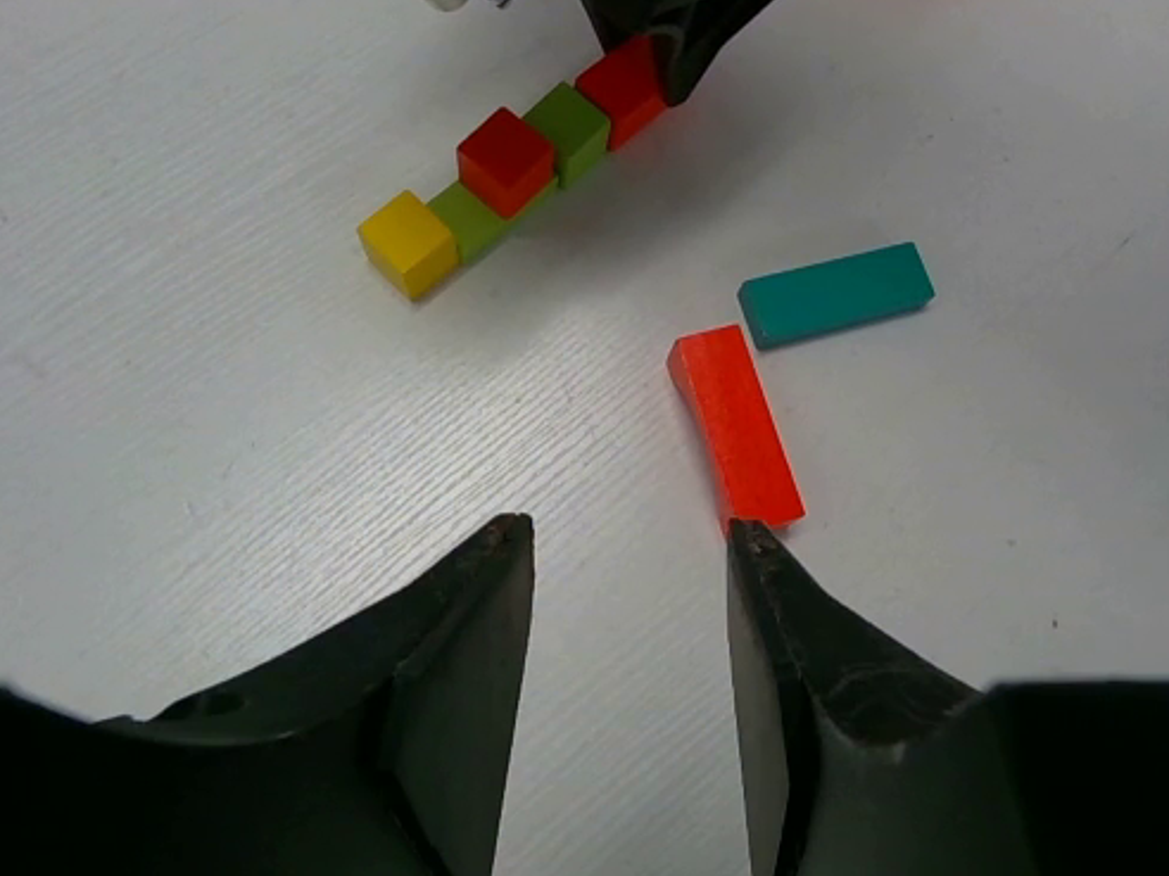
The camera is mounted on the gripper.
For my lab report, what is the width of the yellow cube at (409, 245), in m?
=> 0.03 m
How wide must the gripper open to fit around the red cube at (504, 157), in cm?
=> 3 cm
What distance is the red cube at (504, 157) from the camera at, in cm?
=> 33 cm
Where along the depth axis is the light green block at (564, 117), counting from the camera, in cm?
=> 35 cm
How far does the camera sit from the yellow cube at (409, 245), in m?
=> 0.33 m
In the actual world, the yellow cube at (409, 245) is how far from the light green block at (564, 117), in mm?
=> 78 mm
